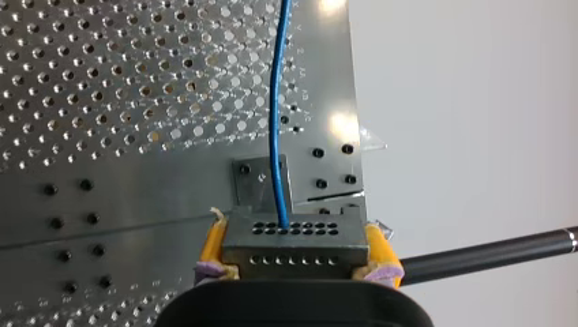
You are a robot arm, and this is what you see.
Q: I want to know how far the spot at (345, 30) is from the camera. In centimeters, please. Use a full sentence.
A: The depth of the spot at (345, 30) is 38.4 cm.
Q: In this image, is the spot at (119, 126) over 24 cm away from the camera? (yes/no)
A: Yes.
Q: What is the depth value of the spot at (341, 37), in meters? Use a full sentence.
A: The estimated depth of the spot at (341, 37) from the camera is 0.384 m.
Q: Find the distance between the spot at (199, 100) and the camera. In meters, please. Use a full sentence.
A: The depth of the spot at (199, 100) is 0.371 m.
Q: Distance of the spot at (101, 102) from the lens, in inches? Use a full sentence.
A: The spot at (101, 102) appears at a camera distance of 14.1 in.
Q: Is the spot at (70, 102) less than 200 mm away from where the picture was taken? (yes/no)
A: No.
